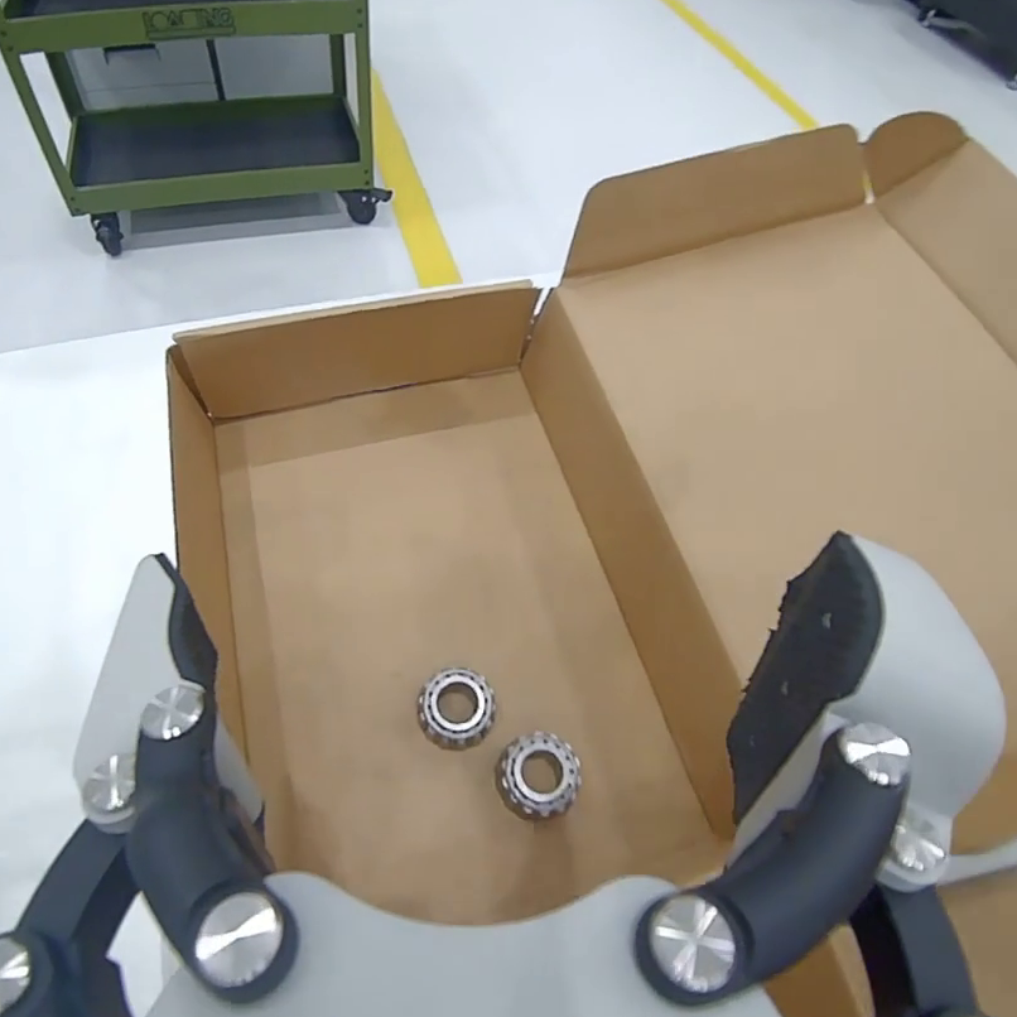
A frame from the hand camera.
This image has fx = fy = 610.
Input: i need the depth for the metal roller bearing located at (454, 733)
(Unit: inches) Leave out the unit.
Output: 11
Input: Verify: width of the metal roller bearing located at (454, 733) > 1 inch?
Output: yes
